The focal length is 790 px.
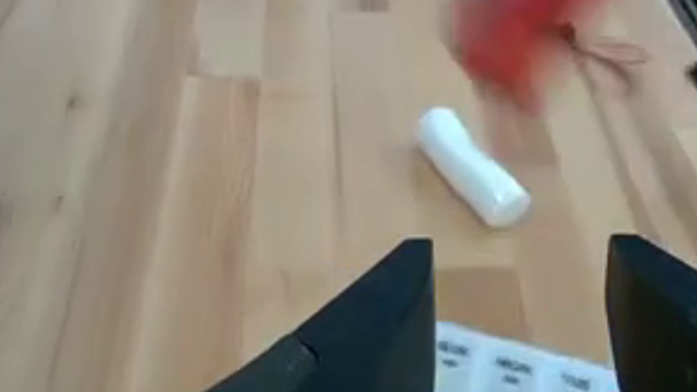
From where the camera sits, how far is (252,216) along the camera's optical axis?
425 mm

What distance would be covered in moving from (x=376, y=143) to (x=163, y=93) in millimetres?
132

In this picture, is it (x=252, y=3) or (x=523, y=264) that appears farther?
(x=252, y=3)

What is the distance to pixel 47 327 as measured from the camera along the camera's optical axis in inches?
14.63

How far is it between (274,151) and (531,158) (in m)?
0.15

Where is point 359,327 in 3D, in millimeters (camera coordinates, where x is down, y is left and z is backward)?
(13, -1, -78)

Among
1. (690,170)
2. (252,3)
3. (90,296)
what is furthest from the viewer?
(252,3)

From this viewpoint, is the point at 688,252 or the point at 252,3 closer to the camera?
the point at 688,252

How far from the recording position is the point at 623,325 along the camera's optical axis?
0.10 metres

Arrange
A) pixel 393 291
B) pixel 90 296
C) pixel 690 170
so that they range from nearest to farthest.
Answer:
pixel 393 291 < pixel 90 296 < pixel 690 170

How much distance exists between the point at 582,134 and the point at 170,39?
0.28m

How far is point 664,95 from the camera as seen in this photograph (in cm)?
53.0

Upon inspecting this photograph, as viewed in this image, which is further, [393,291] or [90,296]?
[90,296]

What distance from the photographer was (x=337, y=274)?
403mm

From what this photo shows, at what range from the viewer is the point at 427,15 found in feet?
1.88

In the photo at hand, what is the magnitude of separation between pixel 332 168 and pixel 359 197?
0.086 feet

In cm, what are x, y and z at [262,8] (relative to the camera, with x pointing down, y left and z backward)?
(-13.3, 6.0, -56.1)

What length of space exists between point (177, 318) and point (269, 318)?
41 mm

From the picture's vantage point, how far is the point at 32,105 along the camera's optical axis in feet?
1.55

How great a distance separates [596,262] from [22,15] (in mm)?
394

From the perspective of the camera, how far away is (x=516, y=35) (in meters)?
0.25

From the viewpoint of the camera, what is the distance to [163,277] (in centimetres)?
39.4

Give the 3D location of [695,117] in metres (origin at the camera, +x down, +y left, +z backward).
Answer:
(-0.054, -0.240, -0.515)
